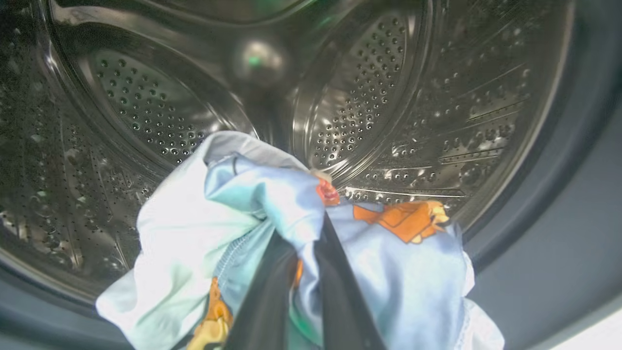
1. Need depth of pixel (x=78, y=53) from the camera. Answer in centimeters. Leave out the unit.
22.3
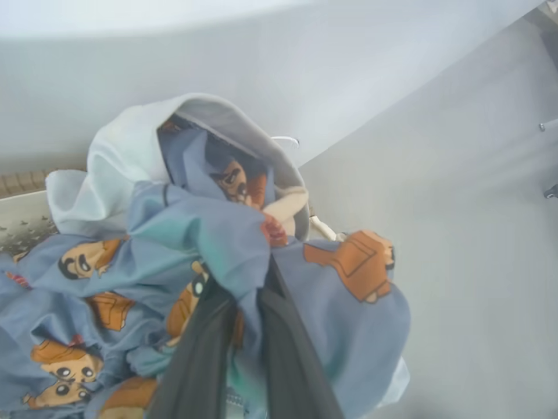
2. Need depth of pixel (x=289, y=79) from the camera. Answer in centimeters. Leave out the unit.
16.1
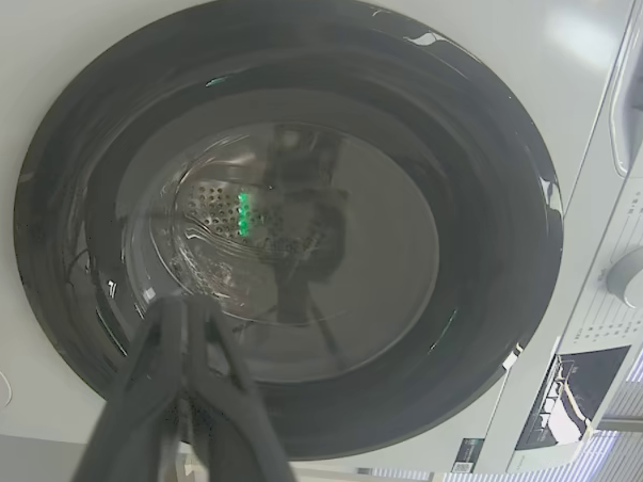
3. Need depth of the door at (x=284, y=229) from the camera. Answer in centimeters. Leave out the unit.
51.1
